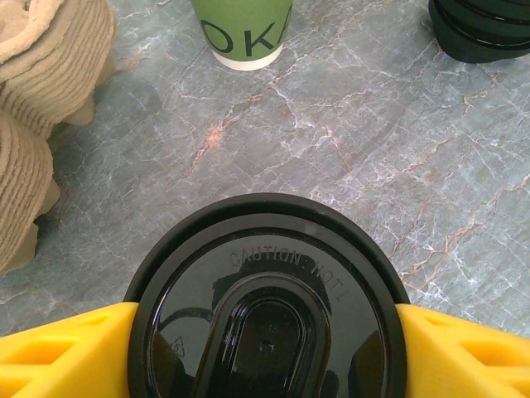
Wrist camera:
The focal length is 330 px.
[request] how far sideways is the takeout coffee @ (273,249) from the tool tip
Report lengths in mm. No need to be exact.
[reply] With respect to the gripper tips, the lateral displacement of the takeout coffee @ (273,249) is 2 mm to the right.
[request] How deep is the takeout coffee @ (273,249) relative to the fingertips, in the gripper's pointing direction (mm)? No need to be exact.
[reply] Counting only the direction the gripper points, the takeout coffee @ (273,249) is ahead of the jaw tips by 7 mm.
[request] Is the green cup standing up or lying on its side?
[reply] The green cup is standing upright.
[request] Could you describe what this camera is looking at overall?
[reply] Two yellow gripper fingers hold a round, shiny black plastic lid above a grey marble-patterned surface. A green cup with dark lettering stands at the top, with stacks of brown molded pulp items on the left and a stack of black objects in the upper right corner.
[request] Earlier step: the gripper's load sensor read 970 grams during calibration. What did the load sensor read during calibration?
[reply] 970 grams
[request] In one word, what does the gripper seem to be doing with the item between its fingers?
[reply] Holding
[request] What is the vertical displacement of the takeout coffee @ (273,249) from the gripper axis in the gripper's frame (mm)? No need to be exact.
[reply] The up/down offset of the takeout coffee @ (273,249) from the tool axis, in the tool frame, is 20 mm up.
